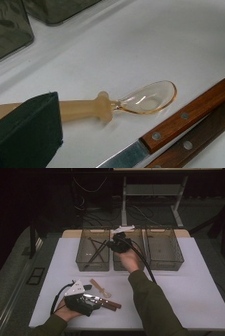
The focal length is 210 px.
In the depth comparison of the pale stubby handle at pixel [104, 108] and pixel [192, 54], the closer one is the pale stubby handle at pixel [104, 108].
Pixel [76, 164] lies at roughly 135 mm from the camera.
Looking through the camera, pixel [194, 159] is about 135 mm away.
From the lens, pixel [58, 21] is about 236 mm away.
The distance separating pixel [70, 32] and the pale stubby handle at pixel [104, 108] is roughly 114 mm.
